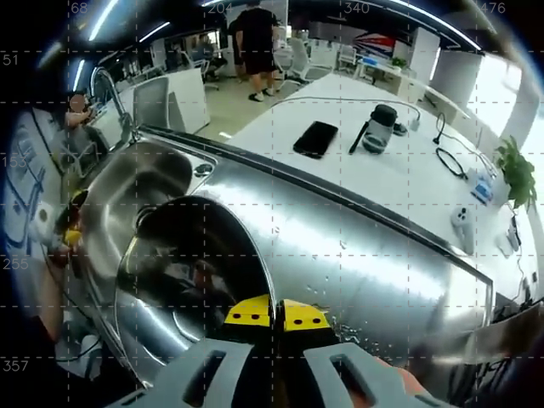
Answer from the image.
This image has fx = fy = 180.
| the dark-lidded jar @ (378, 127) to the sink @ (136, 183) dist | 759 mm. |
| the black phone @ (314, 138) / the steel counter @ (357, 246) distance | 311 mm. |
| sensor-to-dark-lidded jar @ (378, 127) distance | 369 mm. |
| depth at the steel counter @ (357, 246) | 234 mm. |
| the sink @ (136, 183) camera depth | 471 mm. |
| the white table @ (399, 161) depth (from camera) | 417 mm. |
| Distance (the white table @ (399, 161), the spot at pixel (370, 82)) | 4093 mm. |
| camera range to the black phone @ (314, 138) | 436 mm. |
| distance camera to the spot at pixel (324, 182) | 291 mm. |
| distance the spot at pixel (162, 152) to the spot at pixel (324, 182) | 436 mm. |
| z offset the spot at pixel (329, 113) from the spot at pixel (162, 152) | 134 mm. |
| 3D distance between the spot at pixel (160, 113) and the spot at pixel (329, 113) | 787 mm. |
